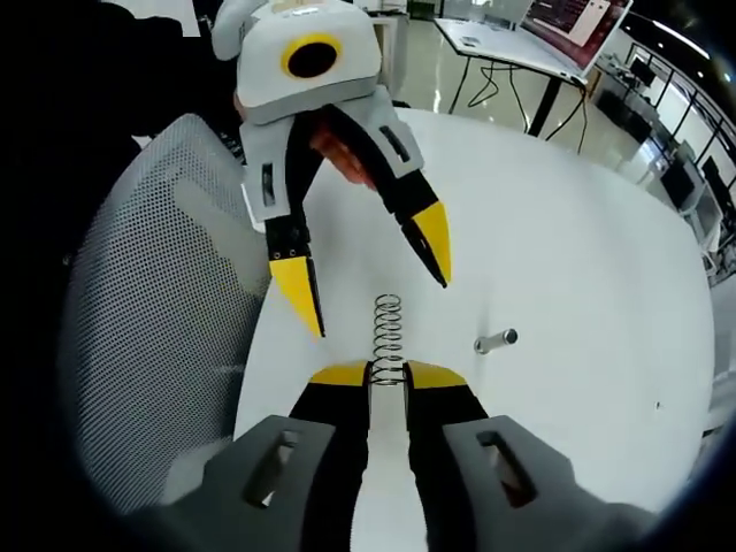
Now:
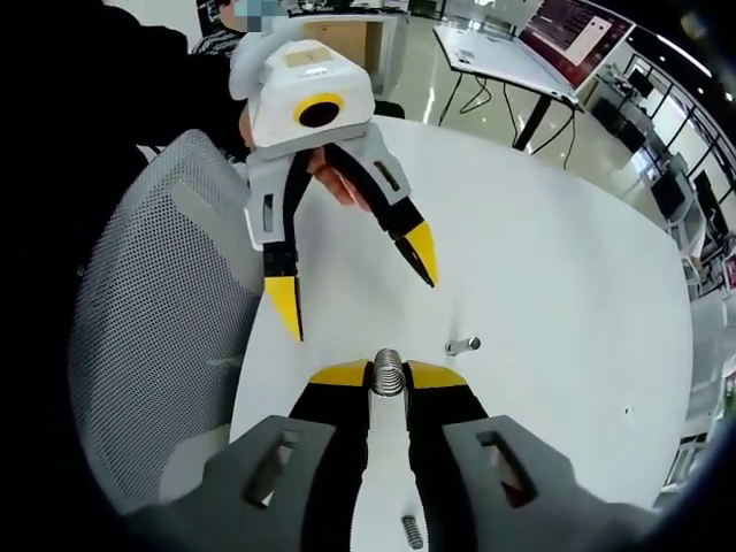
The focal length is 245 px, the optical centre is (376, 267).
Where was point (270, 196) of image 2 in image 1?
[269, 166]
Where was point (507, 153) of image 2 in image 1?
[521, 138]
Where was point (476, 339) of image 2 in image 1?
[512, 332]
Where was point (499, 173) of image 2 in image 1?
[515, 158]
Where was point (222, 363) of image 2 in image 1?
[224, 371]
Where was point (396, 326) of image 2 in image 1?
[416, 322]
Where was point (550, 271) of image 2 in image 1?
[576, 259]
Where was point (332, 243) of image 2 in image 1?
[343, 234]
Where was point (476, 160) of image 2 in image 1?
[490, 146]
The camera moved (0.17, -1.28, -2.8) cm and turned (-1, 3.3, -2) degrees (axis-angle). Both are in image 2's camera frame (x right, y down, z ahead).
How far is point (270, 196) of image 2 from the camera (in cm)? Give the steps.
Same point in image 1: (269, 166)
Lens distortion: too large to triangulate
Depth by eye ≈ 14.0 cm
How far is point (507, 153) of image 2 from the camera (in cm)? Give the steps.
Same point in image 1: (521, 138)
Lens distortion: too large to triangulate
Depth by eye ≈ 40.2 cm
